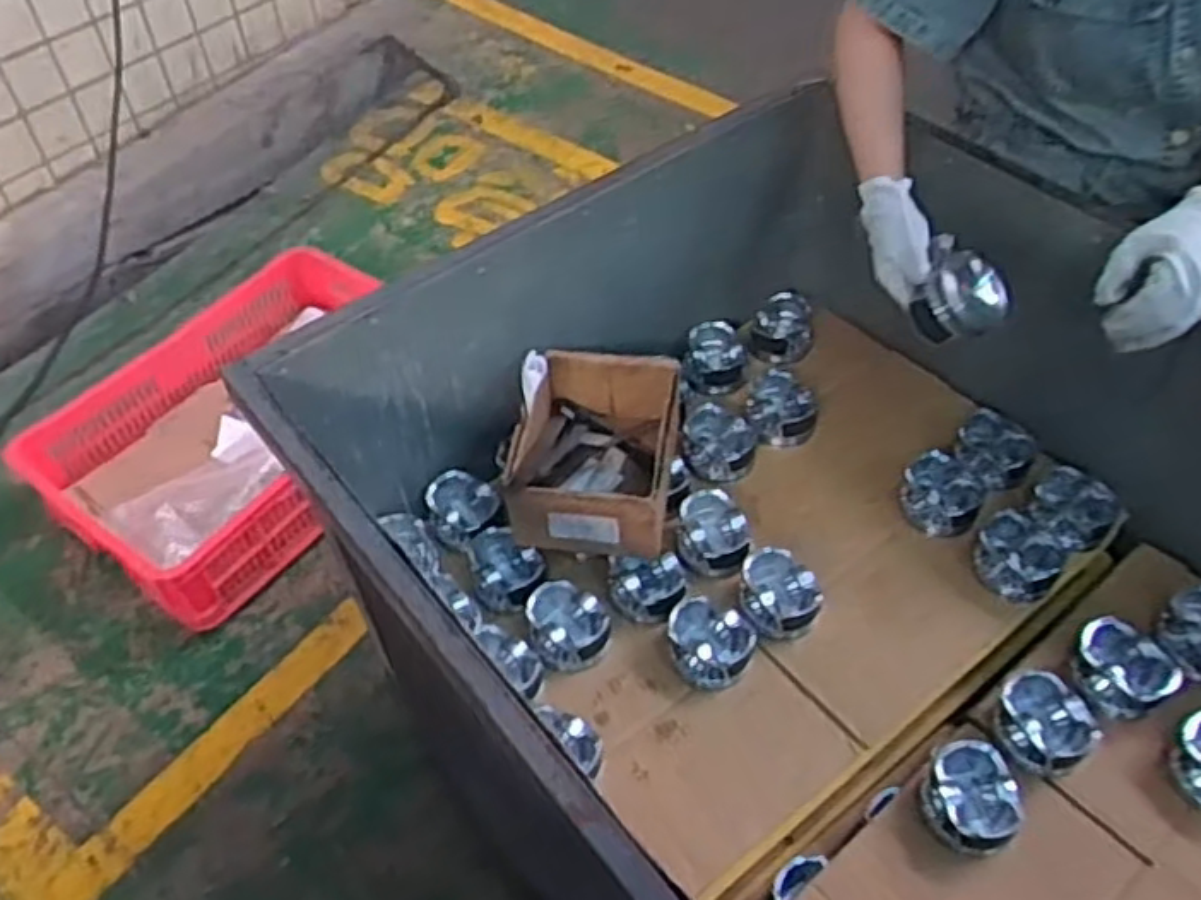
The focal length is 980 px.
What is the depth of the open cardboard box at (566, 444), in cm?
102.3
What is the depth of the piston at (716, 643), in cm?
95.2
